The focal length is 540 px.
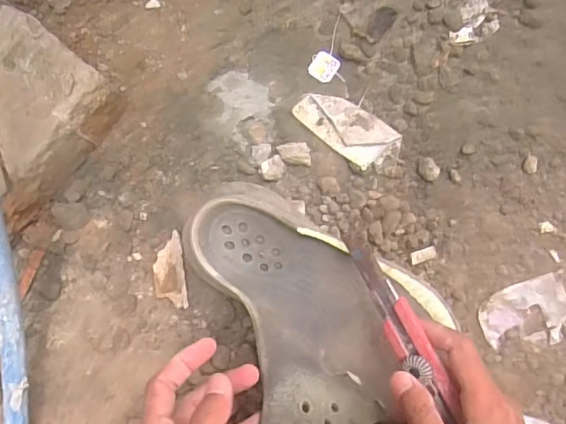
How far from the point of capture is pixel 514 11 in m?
0.511

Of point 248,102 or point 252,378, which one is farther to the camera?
point 248,102

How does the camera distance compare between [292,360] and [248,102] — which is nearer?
[292,360]

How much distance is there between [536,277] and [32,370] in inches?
17.36

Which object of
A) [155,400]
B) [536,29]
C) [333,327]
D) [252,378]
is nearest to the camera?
[155,400]

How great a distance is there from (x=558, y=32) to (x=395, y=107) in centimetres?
16.7

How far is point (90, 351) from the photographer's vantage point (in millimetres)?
469

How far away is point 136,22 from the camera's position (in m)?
0.487

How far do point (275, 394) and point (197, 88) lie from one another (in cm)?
27.0

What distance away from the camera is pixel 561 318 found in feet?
1.551

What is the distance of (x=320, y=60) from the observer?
0.498 metres

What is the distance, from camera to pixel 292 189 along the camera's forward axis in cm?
49.5

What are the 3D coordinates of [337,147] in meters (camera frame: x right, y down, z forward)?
(0.049, -0.058, 0.487)

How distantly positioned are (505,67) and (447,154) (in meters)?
0.100

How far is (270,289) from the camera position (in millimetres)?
455

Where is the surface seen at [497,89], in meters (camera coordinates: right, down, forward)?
(0.197, -0.112, 0.499)

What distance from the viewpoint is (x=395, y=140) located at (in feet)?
1.603

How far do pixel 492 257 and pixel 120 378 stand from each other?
0.343 m

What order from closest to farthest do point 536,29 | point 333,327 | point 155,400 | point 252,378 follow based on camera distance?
point 155,400 → point 252,378 → point 333,327 → point 536,29

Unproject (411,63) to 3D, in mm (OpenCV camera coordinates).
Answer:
(120, -138, 507)

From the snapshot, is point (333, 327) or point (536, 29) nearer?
point (333, 327)

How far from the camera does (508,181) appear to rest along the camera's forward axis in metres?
0.493

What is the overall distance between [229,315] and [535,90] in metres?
0.347
